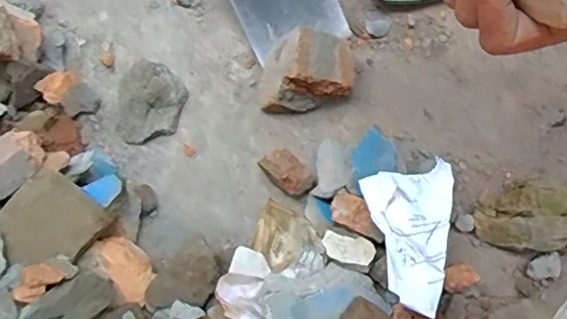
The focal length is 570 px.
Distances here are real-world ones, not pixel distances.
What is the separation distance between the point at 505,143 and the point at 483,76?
11.7 centimetres

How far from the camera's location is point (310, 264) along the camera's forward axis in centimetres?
78.6

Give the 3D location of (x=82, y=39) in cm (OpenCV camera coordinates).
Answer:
(-32.0, -19.7, 95.8)

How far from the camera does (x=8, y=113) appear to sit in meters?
0.90

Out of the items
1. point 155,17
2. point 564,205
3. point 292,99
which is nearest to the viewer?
point 564,205

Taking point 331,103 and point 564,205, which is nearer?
point 564,205

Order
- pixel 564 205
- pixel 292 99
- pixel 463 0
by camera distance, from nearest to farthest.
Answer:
pixel 463 0
pixel 564 205
pixel 292 99

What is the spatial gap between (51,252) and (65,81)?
269 millimetres

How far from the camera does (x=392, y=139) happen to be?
2.719 ft

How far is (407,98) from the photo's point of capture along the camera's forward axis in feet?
2.88

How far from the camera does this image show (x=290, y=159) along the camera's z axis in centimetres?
82.5

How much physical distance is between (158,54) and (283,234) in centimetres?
36.1

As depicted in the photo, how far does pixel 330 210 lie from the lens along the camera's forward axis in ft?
2.65

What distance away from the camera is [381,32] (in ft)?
3.08

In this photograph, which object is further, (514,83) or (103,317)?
(514,83)

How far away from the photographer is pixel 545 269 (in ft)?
2.50

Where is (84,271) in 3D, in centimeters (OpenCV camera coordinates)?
(-23.2, 13.0, 74.1)

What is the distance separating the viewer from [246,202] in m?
0.86

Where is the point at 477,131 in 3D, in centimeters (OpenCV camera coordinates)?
(30.5, -4.3, 86.2)

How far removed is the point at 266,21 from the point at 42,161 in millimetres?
377

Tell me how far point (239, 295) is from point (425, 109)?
0.39 metres

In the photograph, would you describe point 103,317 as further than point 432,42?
No

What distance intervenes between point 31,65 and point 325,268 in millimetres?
525
